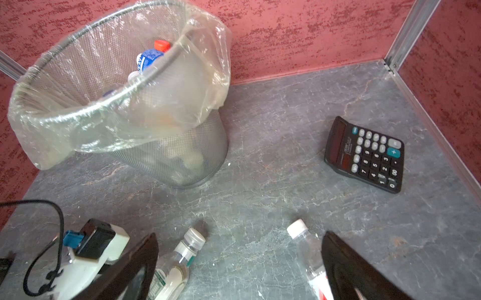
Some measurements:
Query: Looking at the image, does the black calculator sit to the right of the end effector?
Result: yes
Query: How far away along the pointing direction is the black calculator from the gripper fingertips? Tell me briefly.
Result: About 238 mm along the axis.
